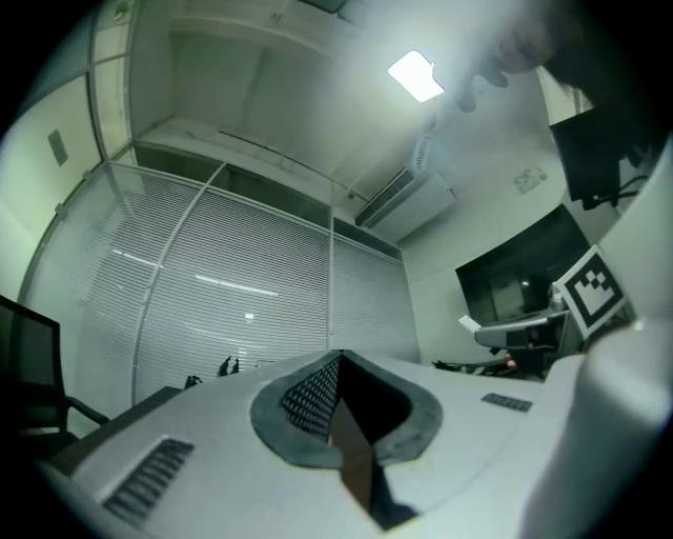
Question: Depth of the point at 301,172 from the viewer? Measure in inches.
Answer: 75.0 in, roughly.

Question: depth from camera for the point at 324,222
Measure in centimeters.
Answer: Depth: 176.6 cm.

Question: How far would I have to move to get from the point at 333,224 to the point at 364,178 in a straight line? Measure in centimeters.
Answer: I'd say 107.6 cm.

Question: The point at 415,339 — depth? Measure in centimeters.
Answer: Around 183.7 cm.

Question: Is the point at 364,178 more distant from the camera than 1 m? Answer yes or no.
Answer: yes

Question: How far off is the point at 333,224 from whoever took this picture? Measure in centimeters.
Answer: 183.2 cm, roughly.

